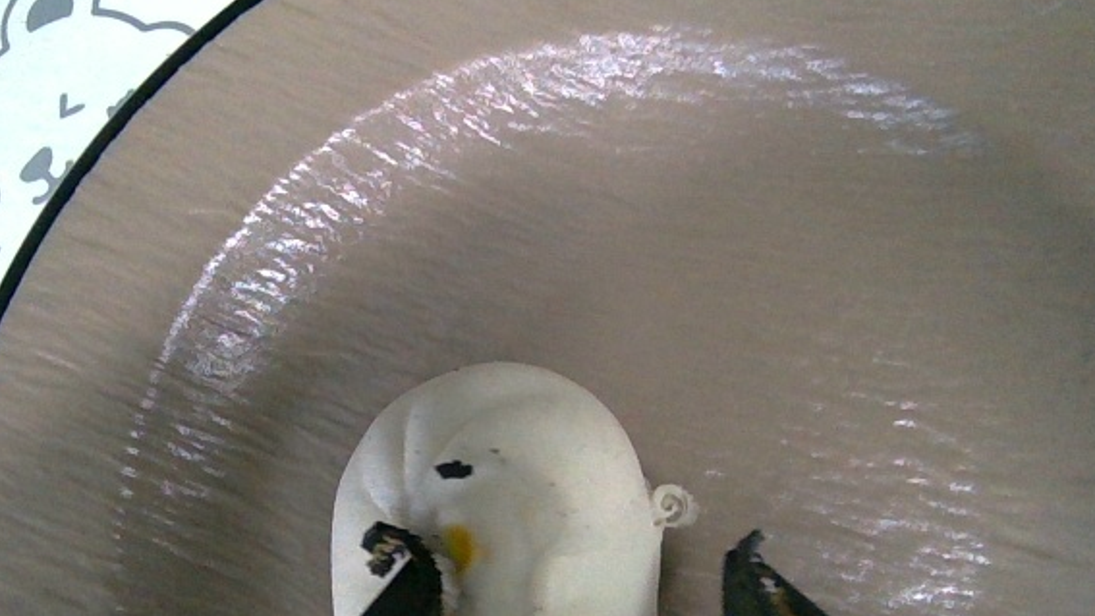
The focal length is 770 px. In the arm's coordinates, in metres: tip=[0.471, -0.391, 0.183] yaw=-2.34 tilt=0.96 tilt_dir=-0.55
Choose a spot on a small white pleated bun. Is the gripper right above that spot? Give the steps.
Small white pleated bun: pixel (524, 501)
Spot straight below the gripper: (569, 575)
Error right in the image ≈ -0.002 m
Error up in the image ≈ 0.006 m
Image right, in the arm's axes = (cos(yaw), sin(yaw)) = (cos(-2.34), sin(-2.34)) = (-0.696, -0.718)
Image up, in the arm's axes = (-sin(yaw), cos(yaw)) = (0.718, -0.696)
Move = error right × image right + error up × image up = -0.002 × (-0.696, -0.718) + 0.006 × (0.718, -0.696) = (0.006, -0.003) m
Target = tip + move = (0.471, -0.391) + (0.006, -0.003) = (0.477, -0.394) m
Length of the move = √(0.006² + (-0.003)²) = 0.007 m
Lined up (within 0.02 m)? 0.007 < 0.02, so yes
